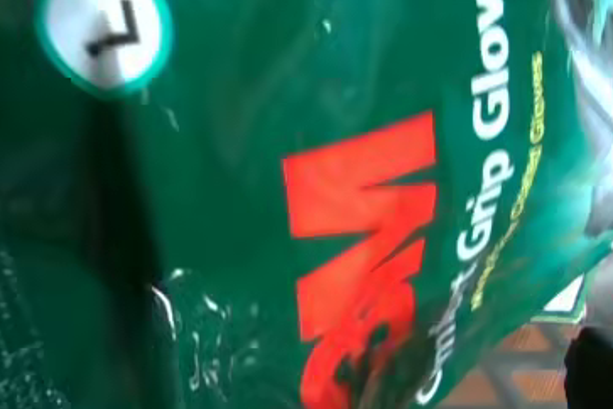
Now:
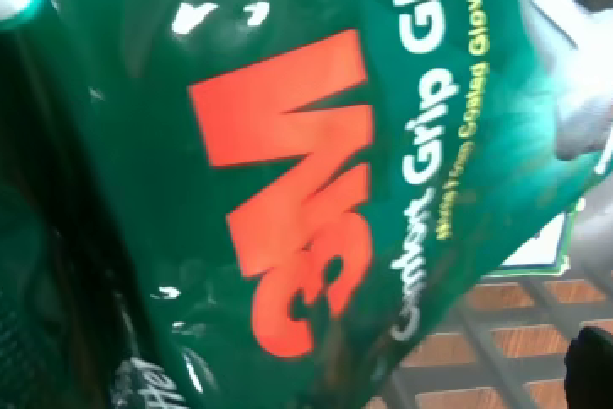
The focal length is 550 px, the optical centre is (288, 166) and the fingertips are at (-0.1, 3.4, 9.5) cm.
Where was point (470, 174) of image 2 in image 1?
[510, 250]
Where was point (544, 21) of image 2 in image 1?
[593, 107]
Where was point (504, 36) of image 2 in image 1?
[558, 122]
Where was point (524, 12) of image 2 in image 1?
[577, 99]
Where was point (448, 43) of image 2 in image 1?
[511, 128]
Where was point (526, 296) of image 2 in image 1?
[545, 340]
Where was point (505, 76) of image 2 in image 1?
[556, 160]
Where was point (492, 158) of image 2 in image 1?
[532, 235]
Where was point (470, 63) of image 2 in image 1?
[528, 147]
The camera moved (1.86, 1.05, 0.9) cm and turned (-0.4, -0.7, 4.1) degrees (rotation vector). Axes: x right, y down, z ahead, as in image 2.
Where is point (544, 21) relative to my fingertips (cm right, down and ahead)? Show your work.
Match in image 1: (593, 107)
Lens distortion: small
With the camera's turn undone = (593, 107) rotated by (0.4, 0.7, -4.1) degrees = (597, 81)
Shift in y = 81 - 21 = 60 px
Pixels from centre = 81 - 166 = -85 px
Depth = (focal length * move down - pixels from centre * move ahead) / shift = (550 * 1.05 - (-85) * 0.9) / 60 = (577.5 - (-76.5)) / 60 = 654 / 60 = 10.9 cm
Right of the camera = (x - centre x) * depth / focal length = (544 - 288) * 10.9 / 550 = 5.1 cm
Down from the camera = (y - centre y) * depth / focal length = (21 - 166) * 10.9 / 550 = -2.9 cm
From the fingertips = (right, down, depth) - fingertips = (5.1, -2.9, 10.9) - (-0.1, 3.4, 9.5) = (5.2, -6.3, 1.4) cm
Would closing now pinch that exact spot? no
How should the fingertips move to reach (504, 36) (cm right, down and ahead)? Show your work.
Match in image 1: (558, 122)
Lens distortion: small
With the camera's turn undone = (558, 122) rotated by (0.4, 0.7, -4.1) degrees = (563, 98)
Shift in y = 98 - 36 = 62 px
Pixels from centre = 98 - 166 = -68 px
Depth = (focal length * move down - pixels from centre * move ahead) / shift = (550 * 1.05 - (-68) * 0.9) / 62 = (577.5 - (-61.2)) / 62 = 638.7 / 62 = 10.3 cm
Right of the camera = (x - centre x) * depth / focal length = (504 - 288) * 10.3 / 550 = 4.0 cm
Down from the camera = (y - centre y) * depth / focal length = (36 - 166) * 10.3 / 550 = -2.4 cm
From the fingertips = (right, down, depth) - fingertips = (4.0, -2.4, 10.3) - (-0.1, 3.4, 9.5) = (4.1, -5.8, 0.8) cm
Would closing now pinch that exact spot? no
